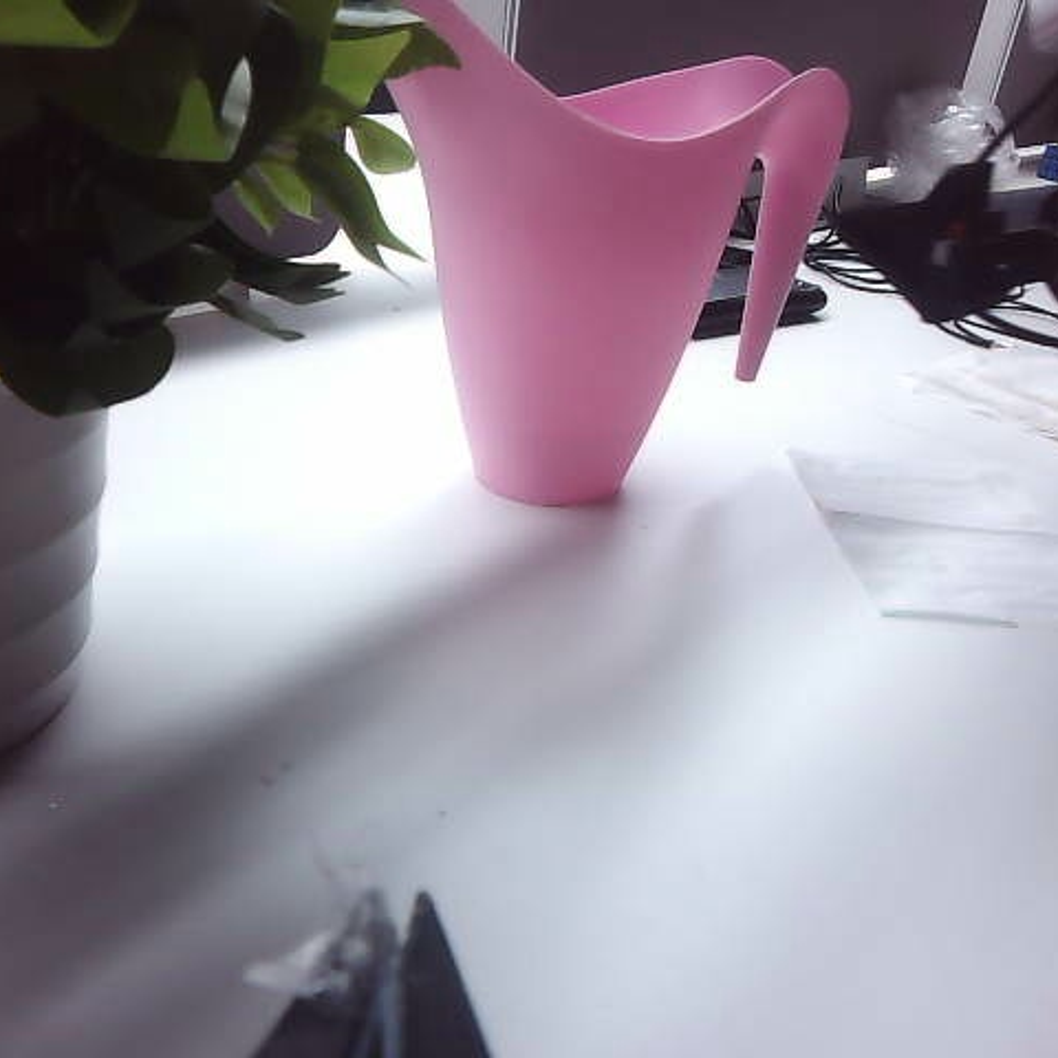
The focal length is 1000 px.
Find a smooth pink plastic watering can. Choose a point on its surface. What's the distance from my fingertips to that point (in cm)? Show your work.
Where the fingertips would meet: at (392, 932), depth ≈ 9.5 cm
Smooth pink plastic watering can: at (583, 208), depth ≈ 39.3 cm
Forward = object depth - fingertip depth = 39.3 - 9.5 = 29.8 cm
Right of the fingertips ≈ 4.6 cm
Down from the fingertips ≈ -16.5 cm
Distance = sqrt(forward^2 + right^2 + down^2) = sqrt(29.8^2 + 4.6^2 + (-16.5)^2) = 34.4 cm
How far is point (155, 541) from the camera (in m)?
0.450
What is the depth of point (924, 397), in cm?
71.0
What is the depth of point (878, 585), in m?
0.472
